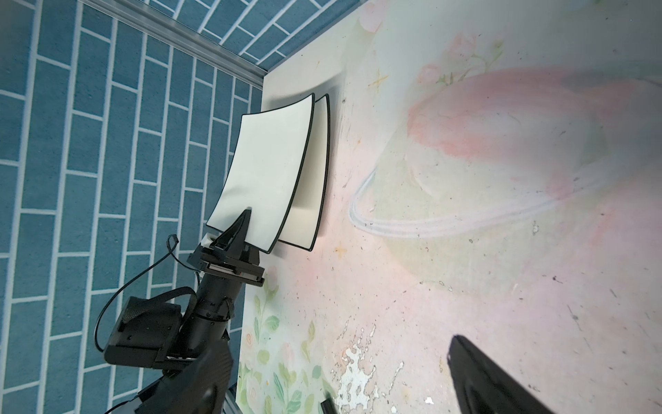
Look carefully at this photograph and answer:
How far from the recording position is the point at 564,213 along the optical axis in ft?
0.577

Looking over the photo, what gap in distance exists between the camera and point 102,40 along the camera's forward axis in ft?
1.310

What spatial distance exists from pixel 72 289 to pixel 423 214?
0.564 metres

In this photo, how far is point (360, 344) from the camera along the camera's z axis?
11.81 inches

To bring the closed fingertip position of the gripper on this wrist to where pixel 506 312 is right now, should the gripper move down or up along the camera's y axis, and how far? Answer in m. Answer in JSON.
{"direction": "down", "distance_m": 0.024}

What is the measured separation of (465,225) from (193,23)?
0.578 m

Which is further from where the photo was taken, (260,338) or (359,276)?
(260,338)

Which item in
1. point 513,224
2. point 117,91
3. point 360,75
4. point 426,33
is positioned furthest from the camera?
point 117,91

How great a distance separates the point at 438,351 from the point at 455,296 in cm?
5.6

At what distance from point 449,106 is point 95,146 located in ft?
1.815

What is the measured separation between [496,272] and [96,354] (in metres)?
0.631

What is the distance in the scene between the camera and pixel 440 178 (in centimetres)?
24.2

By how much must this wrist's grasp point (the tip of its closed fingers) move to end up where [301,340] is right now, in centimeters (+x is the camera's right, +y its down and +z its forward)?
(-5.7, 14.1, 29.0)

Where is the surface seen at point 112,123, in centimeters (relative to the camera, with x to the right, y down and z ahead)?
(-39.7, -15.5, 41.3)

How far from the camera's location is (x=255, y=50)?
503 millimetres

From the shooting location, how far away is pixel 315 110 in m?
0.392

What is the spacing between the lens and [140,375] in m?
0.457

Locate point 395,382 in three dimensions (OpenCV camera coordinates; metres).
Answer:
(0.066, 0.174, 0.263)

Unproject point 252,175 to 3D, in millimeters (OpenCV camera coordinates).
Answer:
(-145, -66, 401)

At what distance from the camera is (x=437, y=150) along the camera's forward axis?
0.246 metres

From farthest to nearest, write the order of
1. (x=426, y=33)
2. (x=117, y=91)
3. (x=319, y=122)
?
(x=117, y=91)
(x=319, y=122)
(x=426, y=33)

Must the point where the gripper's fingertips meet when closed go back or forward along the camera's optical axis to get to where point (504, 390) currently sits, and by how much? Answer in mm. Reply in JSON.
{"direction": "back", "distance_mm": 33}

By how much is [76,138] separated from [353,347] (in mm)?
538

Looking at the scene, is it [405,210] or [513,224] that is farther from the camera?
[405,210]

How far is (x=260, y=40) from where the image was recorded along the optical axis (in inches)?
18.64

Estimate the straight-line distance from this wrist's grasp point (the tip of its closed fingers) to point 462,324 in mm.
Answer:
179

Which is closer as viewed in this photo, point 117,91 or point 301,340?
point 301,340
